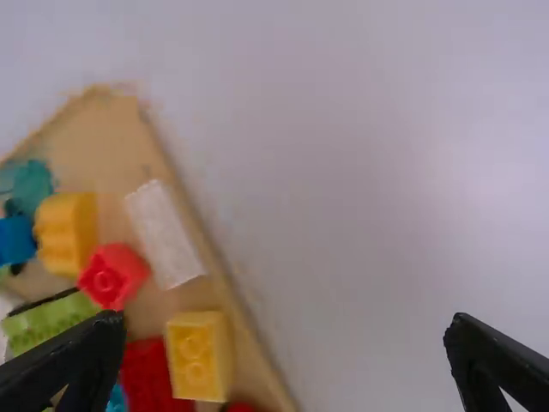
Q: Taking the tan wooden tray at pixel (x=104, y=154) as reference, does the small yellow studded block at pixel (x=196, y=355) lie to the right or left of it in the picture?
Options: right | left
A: right
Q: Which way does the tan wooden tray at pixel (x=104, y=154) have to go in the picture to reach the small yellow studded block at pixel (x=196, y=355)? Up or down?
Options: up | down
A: down
